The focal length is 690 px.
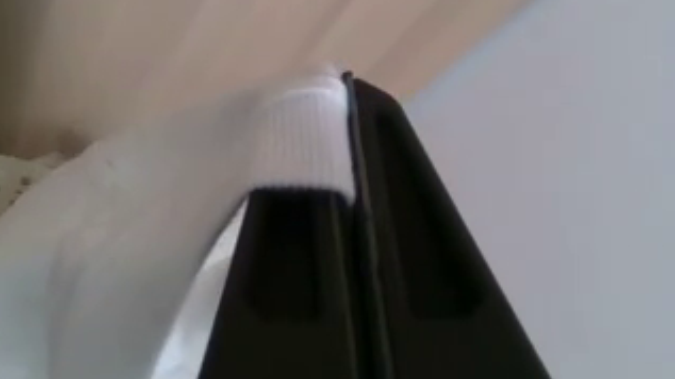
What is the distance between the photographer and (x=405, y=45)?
1054 mm

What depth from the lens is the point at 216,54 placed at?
1023 millimetres

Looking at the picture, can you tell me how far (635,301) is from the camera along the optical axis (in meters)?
0.82

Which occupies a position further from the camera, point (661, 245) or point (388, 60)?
point (388, 60)

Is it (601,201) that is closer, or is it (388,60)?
(601,201)

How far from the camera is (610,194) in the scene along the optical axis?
2.819 feet

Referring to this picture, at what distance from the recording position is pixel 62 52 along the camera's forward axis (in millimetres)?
963

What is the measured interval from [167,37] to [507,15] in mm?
489

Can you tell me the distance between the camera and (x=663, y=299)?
0.79 m

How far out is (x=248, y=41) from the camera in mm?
1005

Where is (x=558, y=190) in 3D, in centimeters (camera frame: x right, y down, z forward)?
(28.2, -0.1, 92.2)

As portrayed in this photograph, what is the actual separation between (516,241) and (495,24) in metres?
0.32

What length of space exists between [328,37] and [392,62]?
128 mm

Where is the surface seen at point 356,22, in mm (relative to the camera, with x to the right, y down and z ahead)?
(26, -241, 990)

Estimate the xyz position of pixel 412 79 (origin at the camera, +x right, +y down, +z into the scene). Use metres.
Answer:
(0.119, -0.181, 1.138)

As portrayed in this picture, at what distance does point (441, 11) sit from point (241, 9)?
0.28 metres

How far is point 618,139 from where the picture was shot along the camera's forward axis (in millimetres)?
852

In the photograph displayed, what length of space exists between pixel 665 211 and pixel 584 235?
0.11 m

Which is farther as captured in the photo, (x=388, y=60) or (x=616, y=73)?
(x=388, y=60)

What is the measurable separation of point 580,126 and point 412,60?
294mm

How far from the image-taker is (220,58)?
40.76 inches
